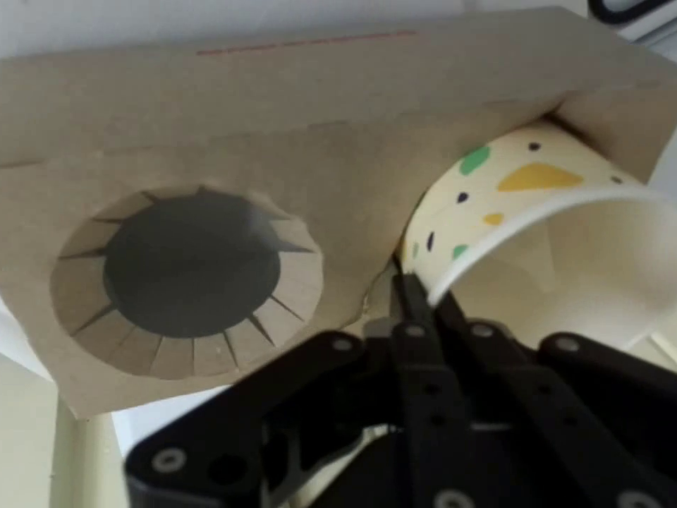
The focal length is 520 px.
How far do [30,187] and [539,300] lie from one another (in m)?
0.181

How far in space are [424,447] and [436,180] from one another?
103 millimetres

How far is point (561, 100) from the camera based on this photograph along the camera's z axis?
0.520 ft

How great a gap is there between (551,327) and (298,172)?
4.84 inches

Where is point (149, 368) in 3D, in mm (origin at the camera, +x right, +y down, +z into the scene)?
(-67, 40, 180)

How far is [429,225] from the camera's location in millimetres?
161

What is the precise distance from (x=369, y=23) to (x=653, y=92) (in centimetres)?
10.6

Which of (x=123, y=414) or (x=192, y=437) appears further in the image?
(x=123, y=414)

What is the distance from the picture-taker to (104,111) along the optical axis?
0.143m

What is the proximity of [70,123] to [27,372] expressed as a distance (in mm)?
431

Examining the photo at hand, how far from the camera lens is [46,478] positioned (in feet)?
1.275

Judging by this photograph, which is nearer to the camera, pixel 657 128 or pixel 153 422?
pixel 657 128

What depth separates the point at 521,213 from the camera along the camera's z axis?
0.446 ft

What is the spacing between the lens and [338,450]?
0.118m

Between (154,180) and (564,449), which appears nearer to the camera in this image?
(564,449)

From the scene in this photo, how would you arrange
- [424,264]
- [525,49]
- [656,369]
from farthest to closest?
[525,49]
[424,264]
[656,369]

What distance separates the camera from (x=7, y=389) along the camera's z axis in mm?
472

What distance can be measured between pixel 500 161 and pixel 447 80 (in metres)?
0.031

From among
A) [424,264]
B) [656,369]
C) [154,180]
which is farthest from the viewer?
[424,264]

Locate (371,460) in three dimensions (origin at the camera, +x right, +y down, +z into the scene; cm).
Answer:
(0.6, 3.5, 8.8)

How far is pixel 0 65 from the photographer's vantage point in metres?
0.166

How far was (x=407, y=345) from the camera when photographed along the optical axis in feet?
0.398

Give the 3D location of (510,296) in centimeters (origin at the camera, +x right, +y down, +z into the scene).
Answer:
(6.9, 1.7, 21.1)
